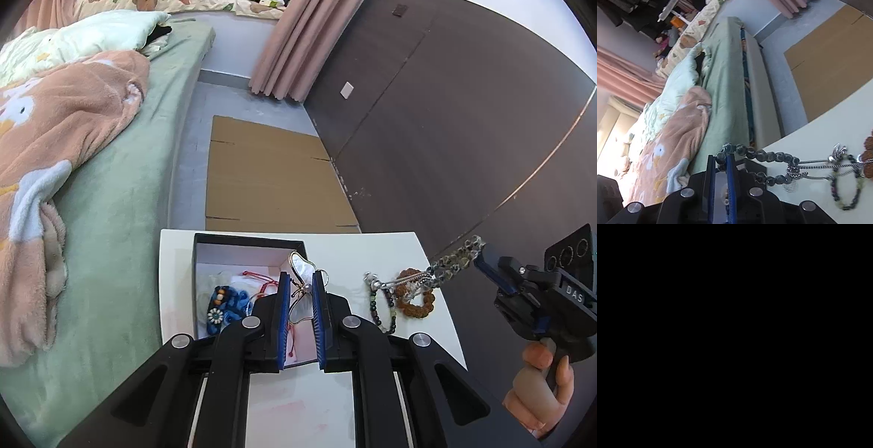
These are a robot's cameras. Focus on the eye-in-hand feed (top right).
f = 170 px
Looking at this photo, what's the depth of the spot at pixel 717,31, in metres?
The camera is 1.349 metres from the spot at pixel 717,31.
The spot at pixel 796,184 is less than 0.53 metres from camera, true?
yes
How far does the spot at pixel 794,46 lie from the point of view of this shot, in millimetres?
Looks like 1232 millimetres.
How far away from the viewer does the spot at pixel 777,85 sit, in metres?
Its depth is about 1.186 metres.
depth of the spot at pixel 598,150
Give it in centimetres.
It's roughly 174.2 centimetres from the lens.
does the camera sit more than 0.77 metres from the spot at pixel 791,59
yes
